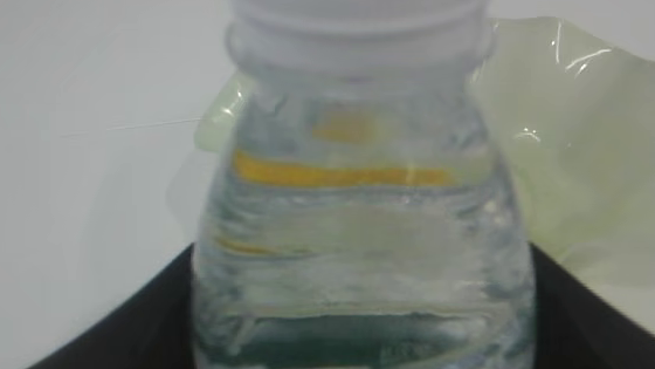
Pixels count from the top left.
1. Is the plate located at column 613, row 150 still farther away than 4 inches along the line the tool tip is pointing? Write 1 for yes and 0 for no.
1
2. How far is the plate located at column 613, row 150 laterally from where the fingertips are? I need it in inches.
Right 4.7 inches.
